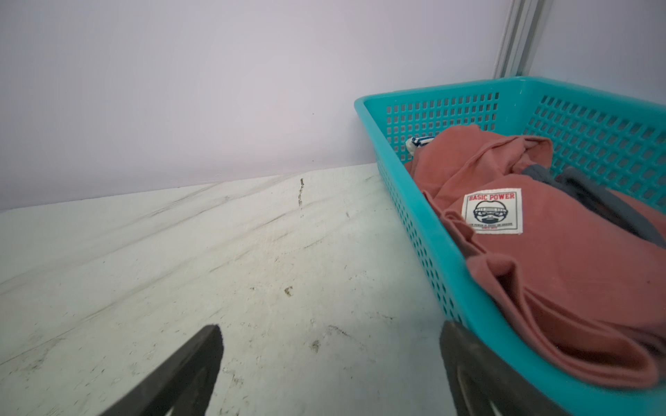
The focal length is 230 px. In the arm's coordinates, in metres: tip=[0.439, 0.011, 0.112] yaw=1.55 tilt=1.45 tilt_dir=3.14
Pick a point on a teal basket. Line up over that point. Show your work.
Teal basket: pixel (451, 108)
Going straight down, the gripper lands: below the image
Gap right in the image ≈ 0.183 m
Gap up in the image ≈ 0.307 m
Image right, in the arm's axes = (cos(yaw), sin(yaw)) = (cos(1.55), sin(1.55)) = (0.021, 1.000)
Image up, in the arm's axes = (-sin(yaw), cos(yaw)) = (-1.000, 0.021)
Move = gap right × image right + gap up × image up = 0.183 × (0.021, 1.000) + 0.307 × (-1.000, 0.021) = (-0.303, 0.189) m
Goal = tip + move = (0.439, 0.011) + (-0.303, 0.189) = (0.136, 0.200) m
Length of the move = √((-0.303)² + 0.189²) = 0.357 m
Already lined up (within 0.02 m)? 0.357 ≥ 0.02, so no
